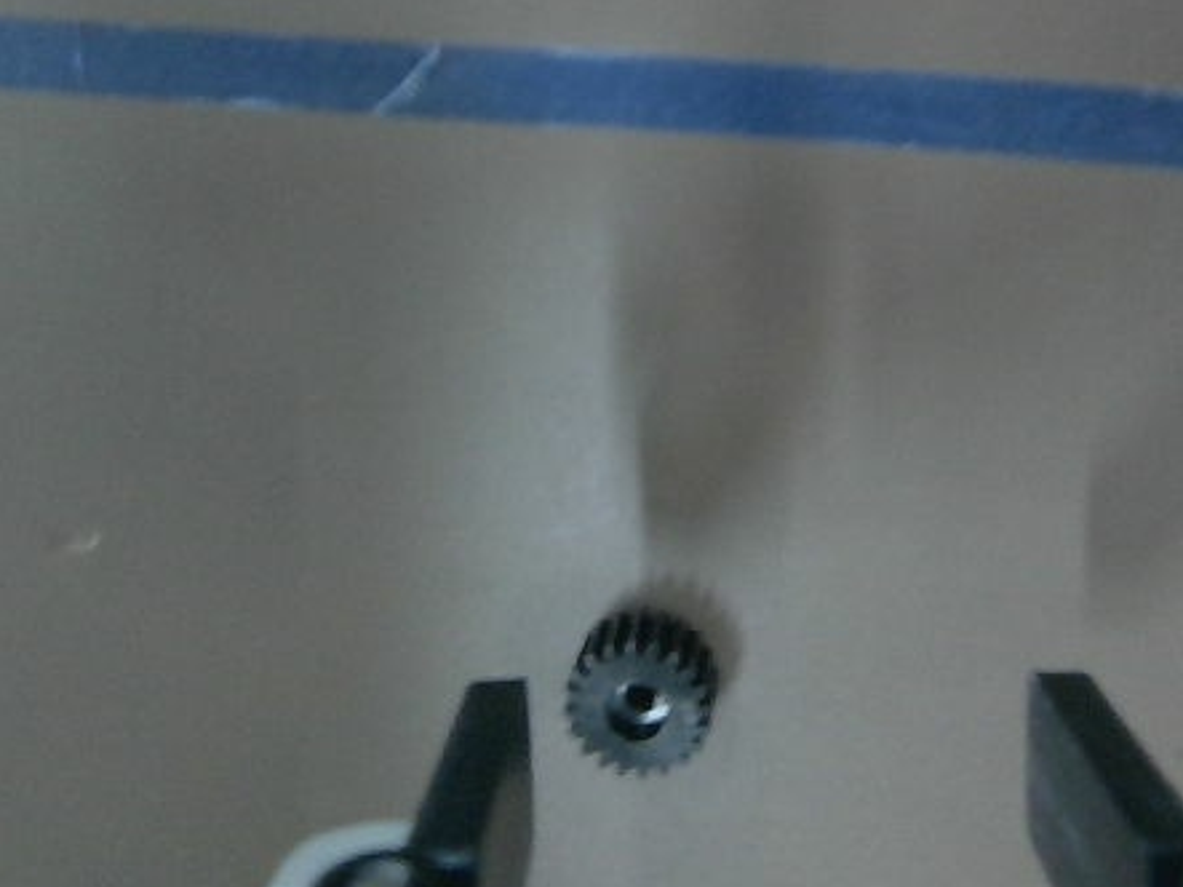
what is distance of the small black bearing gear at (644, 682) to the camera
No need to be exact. 18 centimeters
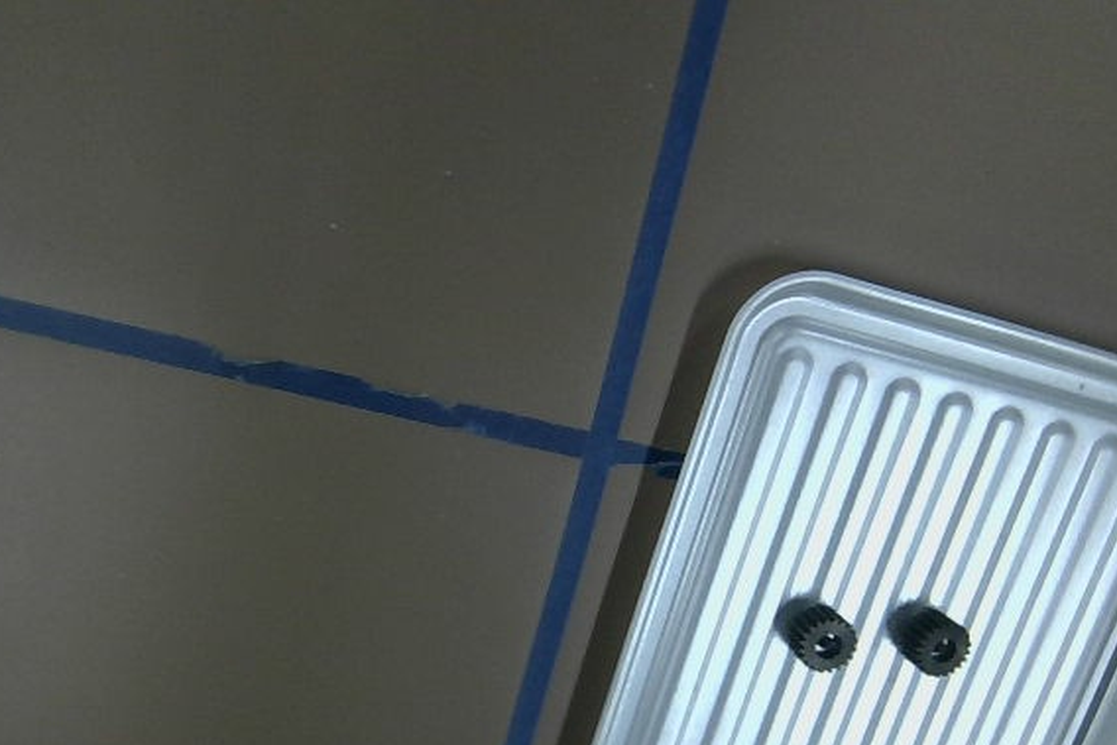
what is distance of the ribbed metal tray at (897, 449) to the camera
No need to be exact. 32 centimeters
